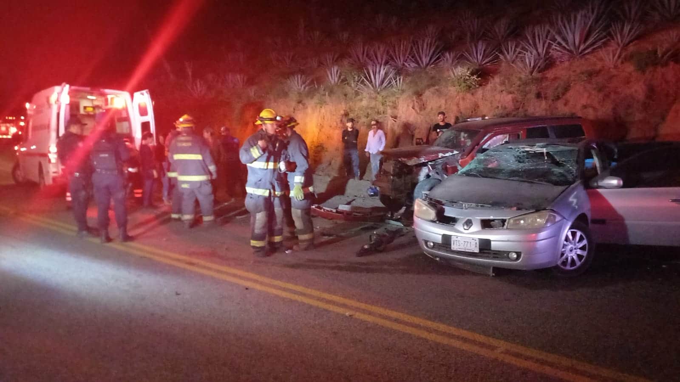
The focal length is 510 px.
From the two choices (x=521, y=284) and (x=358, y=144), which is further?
(x=358, y=144)

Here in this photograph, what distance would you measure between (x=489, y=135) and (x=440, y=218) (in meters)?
3.41

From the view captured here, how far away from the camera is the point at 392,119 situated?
15500 millimetres

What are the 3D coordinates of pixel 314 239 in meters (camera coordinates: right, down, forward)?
(-0.39, 0.74, 7.84)

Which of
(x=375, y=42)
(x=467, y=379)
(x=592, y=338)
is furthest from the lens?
(x=375, y=42)

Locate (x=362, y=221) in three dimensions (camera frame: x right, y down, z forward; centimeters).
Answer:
(40, 56, 923)

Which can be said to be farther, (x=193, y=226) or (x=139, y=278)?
(x=193, y=226)

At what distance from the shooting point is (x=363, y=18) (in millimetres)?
26828

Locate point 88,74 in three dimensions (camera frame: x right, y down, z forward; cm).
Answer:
(-1693, -786, 3441)

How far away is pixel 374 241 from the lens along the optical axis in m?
7.11

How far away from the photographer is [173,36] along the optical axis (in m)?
35.4

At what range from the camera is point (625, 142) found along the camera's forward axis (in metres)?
7.75

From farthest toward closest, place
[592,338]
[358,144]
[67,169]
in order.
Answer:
[358,144] → [67,169] → [592,338]

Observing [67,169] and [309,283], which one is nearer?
[309,283]

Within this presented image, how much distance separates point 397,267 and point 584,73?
9.47m

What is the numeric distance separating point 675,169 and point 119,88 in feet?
102

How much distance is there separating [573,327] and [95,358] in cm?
392

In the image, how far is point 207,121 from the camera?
22.0 m

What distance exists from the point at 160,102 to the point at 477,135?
1916 cm

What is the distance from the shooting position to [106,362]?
3.89 metres

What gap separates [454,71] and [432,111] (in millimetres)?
1361

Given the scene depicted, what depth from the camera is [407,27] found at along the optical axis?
74.5 ft

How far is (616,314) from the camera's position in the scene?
465 centimetres
